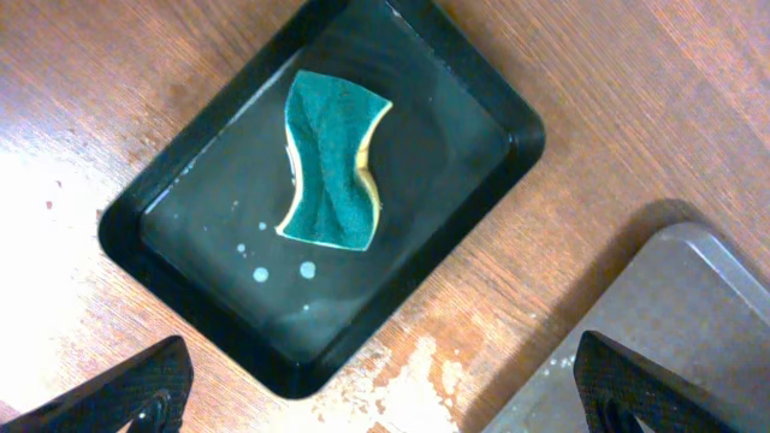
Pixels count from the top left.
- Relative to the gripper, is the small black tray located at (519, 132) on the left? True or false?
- False
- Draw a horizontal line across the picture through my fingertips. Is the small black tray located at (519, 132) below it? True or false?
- False.
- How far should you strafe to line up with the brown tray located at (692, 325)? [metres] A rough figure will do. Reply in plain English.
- To line the gripper up with the brown tray located at (692, 325), it needs to move 0.28 metres right.
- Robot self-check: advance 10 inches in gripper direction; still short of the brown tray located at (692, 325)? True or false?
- False
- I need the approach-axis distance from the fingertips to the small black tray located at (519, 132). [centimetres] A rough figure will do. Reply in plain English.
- Along where the gripper points, the separation between its tips and the small black tray located at (519, 132) is 23 centimetres.
